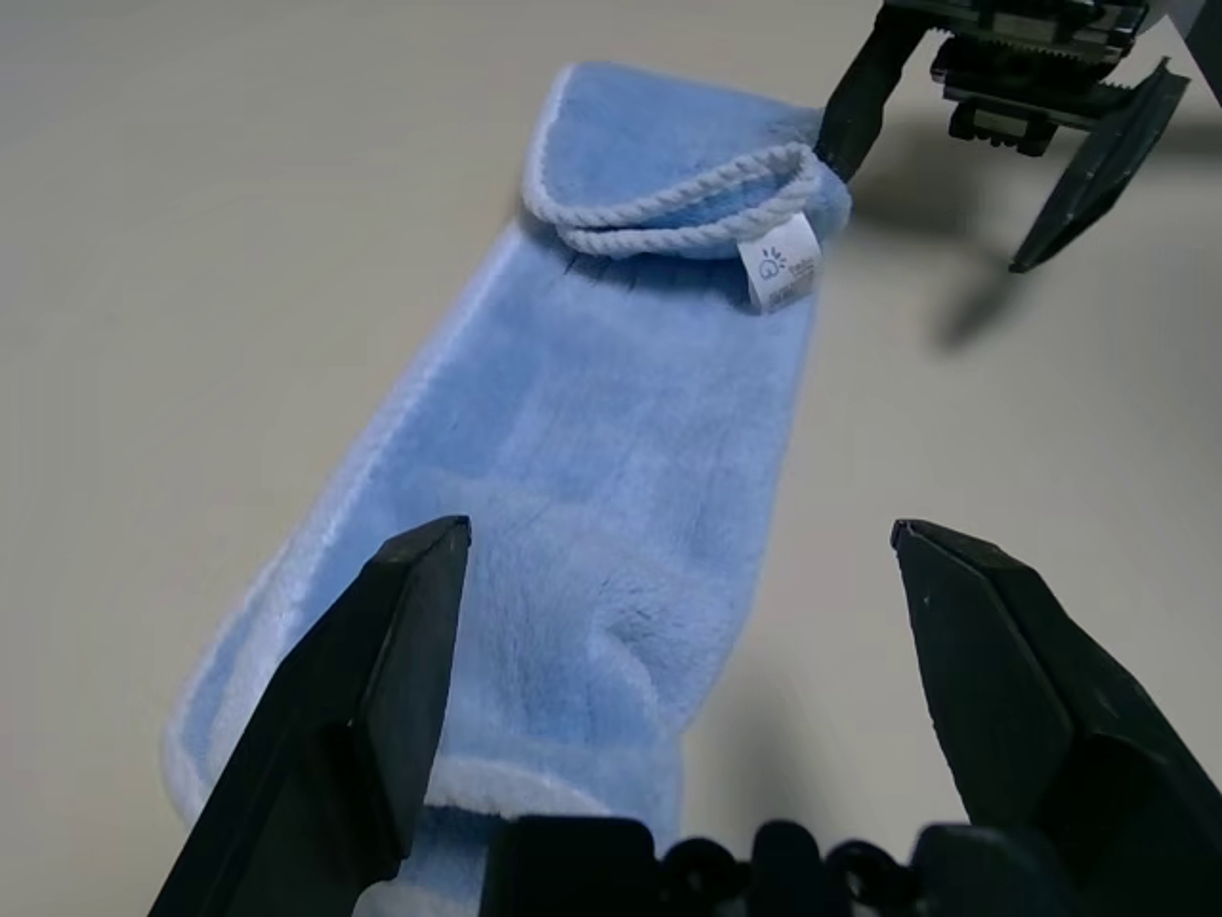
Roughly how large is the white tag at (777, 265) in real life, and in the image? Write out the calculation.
Real size ≈ 2.3 cm
Edges: (749, 280), (818, 246)
Size in pixels = √((818 − 749)² + (280 − 246)²) = 77 px
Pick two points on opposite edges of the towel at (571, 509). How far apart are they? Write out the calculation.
Real size ≈ 11.4 cm
Edges: (387, 396), (745, 616)
Size in pixels = √((745 − 387)² + (616 − 396)²) = 420 px
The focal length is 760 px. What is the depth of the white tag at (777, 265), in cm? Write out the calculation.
Depth = focal length × real size ÷ size in pixels = 760 × 2.3 ÷ 77 = 22.7 cm
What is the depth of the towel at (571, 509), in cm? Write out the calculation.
Depth = focal length × real size ÷ size in pixels = 760 × 11.4 ÷ 420 = 20.6 cm
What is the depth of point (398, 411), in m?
0.208
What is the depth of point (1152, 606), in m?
0.186
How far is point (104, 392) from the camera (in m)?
0.223
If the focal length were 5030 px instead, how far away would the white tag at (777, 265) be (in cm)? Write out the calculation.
Depth = focal length × real size ÷ size in pixels = 5030 × 2.3 ÷ 77 = 150.2 cm
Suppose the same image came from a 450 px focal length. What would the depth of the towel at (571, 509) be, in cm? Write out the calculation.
Depth = focal length × real size ÷ size in pixels = 450 × 11.4 ÷ 420 = 12.2 cm
